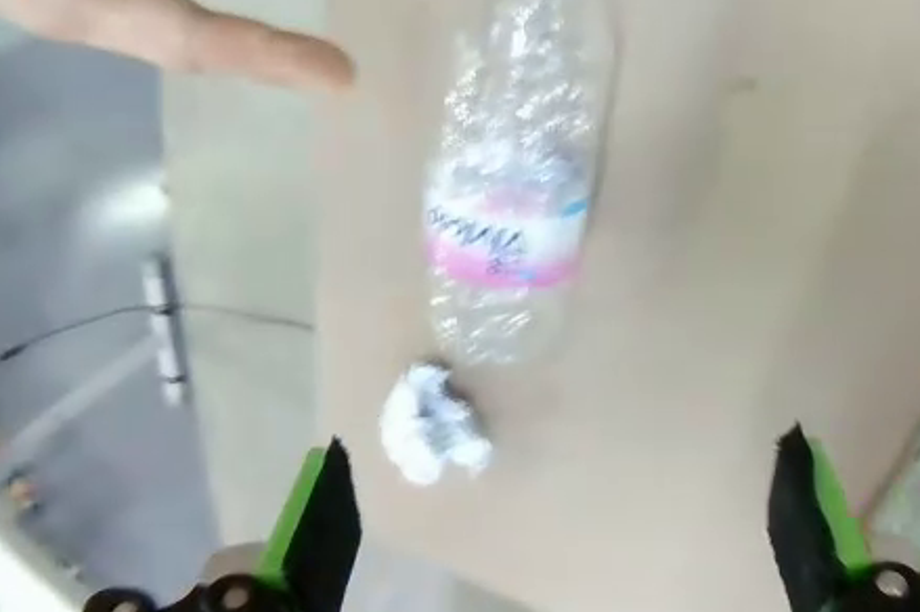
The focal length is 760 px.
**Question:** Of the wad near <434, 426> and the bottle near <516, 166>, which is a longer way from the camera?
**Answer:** The wad.

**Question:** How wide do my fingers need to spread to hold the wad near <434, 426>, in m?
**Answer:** 0.048m.

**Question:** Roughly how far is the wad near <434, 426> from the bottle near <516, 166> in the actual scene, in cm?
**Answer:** 15.6cm.

